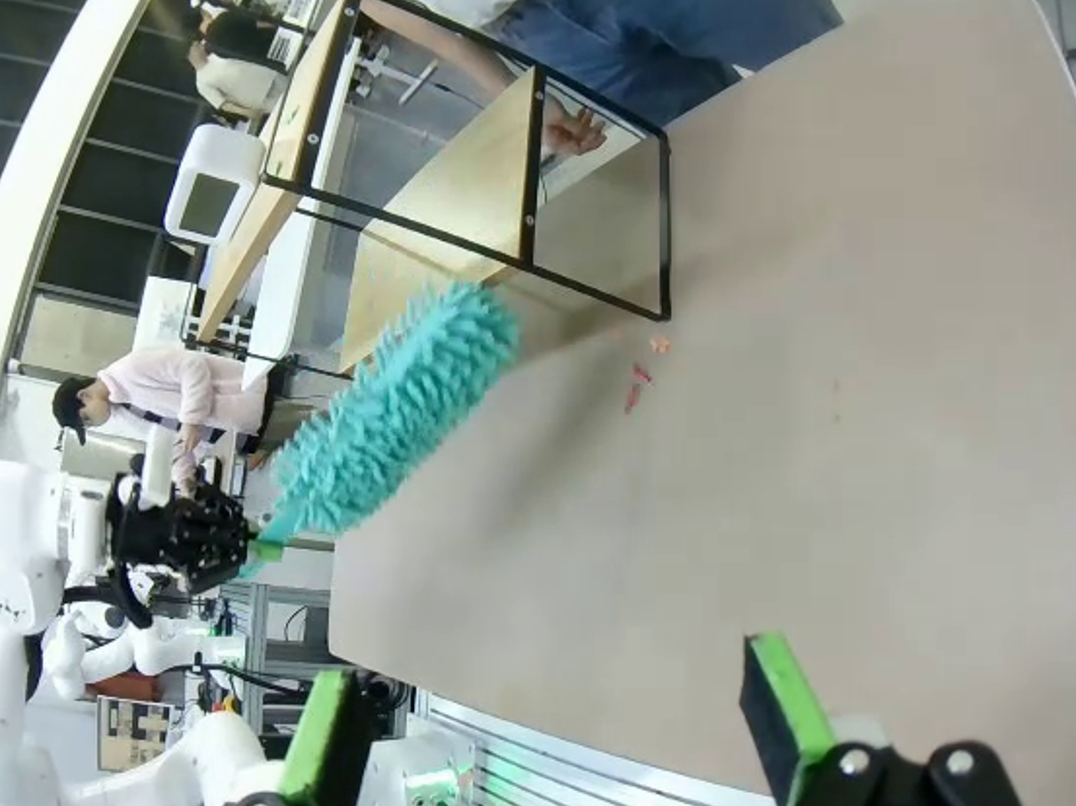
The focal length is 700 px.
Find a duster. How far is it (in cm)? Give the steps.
Position in the image: (390, 415)
Endpoints: (338, 394), (417, 465)
Size in the image = √((417 − 338)² + (465 − 394)²) = 106 px
Physical size ≈ 9.6 cm
Depth = focal length × physical size / size in the image = 700 × 9.6 / 106 = 63.4 cm
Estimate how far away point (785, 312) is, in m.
0.497
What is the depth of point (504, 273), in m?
0.542
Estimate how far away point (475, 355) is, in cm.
57.5
